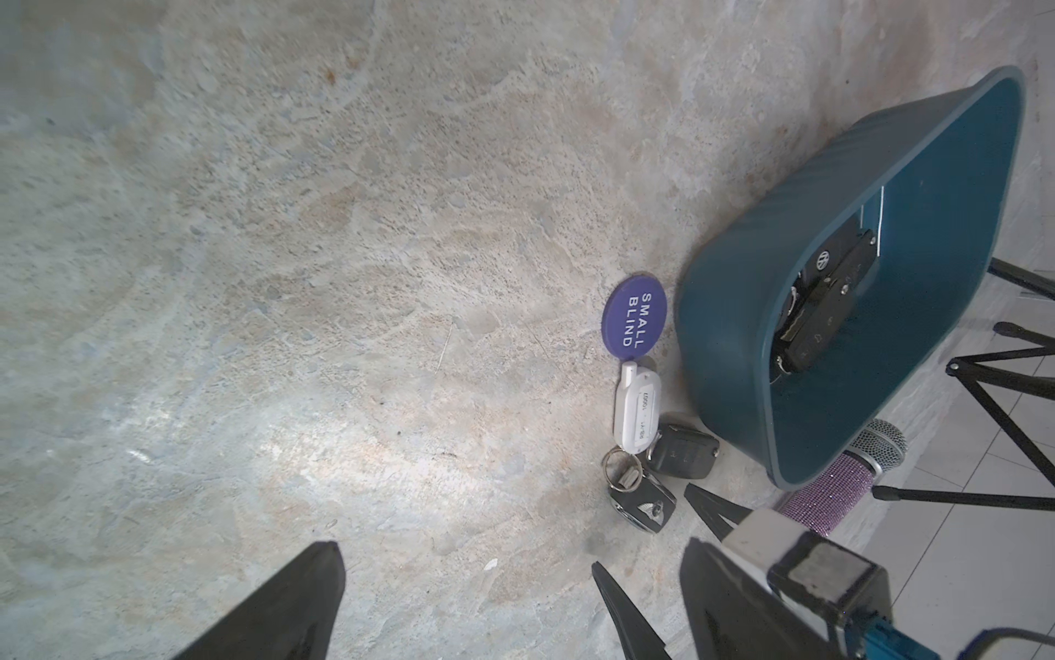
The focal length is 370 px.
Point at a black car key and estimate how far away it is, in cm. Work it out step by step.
Position in the image: (683, 452)
Edge pixels: (675, 477), (688, 427)
Size in pixels = sqrt((688 - 675)**2 + (477 - 427)**2) = 52 px
Actual size ~ 3.4 cm
Depth = focal length * actual size / size in pixels = 370 * 3.4 / 52 = 24.2 cm
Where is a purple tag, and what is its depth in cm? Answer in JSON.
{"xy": [635, 310], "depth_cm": 21.1}
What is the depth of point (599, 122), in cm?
17.2
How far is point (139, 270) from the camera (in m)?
0.12
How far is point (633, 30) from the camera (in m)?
0.17
